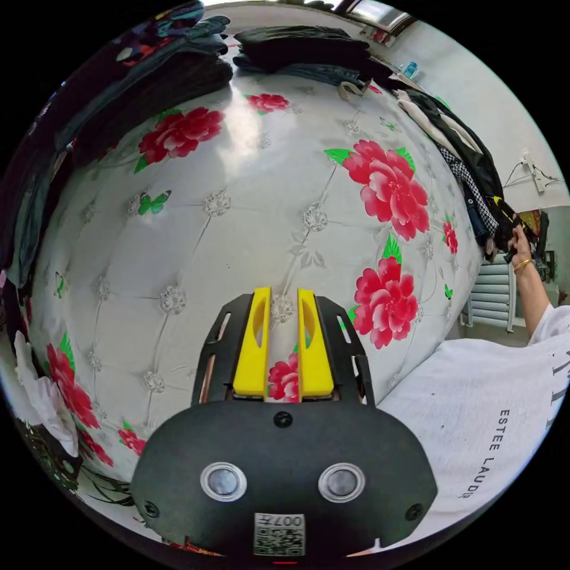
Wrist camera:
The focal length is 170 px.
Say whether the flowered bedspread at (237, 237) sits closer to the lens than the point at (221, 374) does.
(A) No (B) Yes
(A) No
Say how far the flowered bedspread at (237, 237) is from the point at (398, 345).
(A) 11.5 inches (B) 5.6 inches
(A) 11.5 inches
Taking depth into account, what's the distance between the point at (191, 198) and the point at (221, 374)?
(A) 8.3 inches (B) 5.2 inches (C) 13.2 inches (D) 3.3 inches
(A) 8.3 inches
